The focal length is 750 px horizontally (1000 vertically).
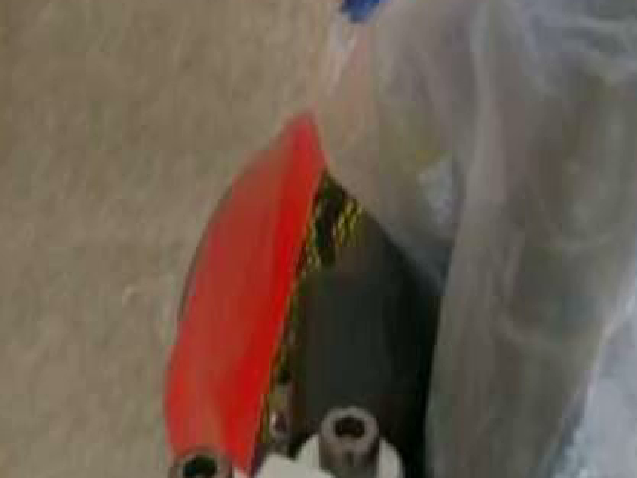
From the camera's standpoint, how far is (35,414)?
0.431 metres

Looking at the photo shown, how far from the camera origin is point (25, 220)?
43.6 cm

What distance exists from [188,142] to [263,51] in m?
0.071

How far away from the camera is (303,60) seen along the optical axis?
0.515 metres

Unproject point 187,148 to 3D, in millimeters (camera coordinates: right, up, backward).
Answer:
(-83, 43, -479)

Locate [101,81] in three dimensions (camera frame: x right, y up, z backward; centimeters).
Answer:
(-13.2, 7.2, -46.0)

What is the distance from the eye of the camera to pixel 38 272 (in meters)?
0.437

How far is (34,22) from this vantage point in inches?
17.55

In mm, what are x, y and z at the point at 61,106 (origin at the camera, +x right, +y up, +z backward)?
(-152, 59, -449)

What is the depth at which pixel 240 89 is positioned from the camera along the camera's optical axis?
0.497 meters

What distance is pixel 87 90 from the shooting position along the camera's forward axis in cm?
45.6

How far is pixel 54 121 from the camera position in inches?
17.60

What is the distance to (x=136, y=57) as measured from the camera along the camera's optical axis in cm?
47.0
